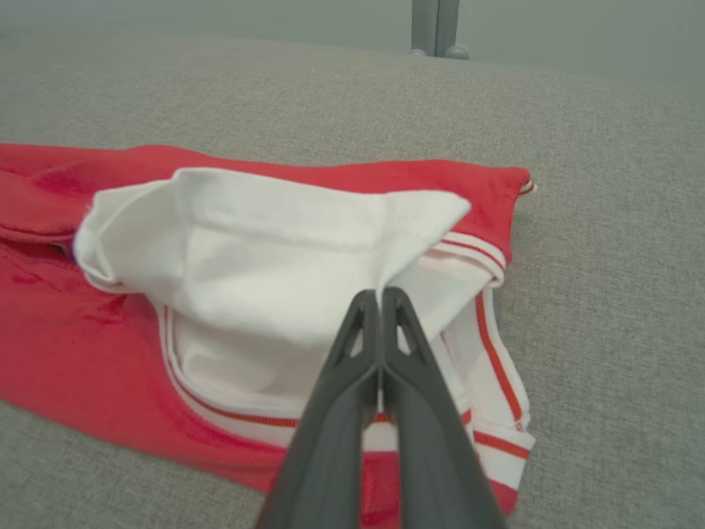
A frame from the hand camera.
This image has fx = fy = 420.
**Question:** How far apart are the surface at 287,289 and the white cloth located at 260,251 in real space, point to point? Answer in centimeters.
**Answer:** 1.4 cm

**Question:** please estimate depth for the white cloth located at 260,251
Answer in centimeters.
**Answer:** 11.8 cm

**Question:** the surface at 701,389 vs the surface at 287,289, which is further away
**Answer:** the surface at 701,389

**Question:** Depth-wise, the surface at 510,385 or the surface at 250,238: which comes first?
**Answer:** the surface at 250,238

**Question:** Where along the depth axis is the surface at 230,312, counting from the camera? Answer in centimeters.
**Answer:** 11.6 cm

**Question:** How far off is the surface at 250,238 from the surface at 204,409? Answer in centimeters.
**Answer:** 6.2 cm

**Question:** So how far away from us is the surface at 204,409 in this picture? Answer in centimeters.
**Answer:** 14.0 cm

